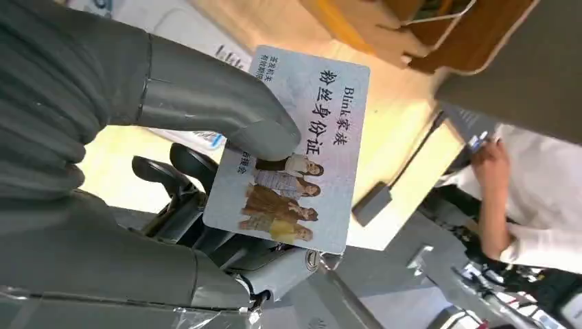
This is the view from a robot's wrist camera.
Could you check if the point at (488, 153) is closer to the camera than 20 centimetres? Return JSON.
Answer: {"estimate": false}
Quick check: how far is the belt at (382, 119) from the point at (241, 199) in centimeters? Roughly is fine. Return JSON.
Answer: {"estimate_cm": null}
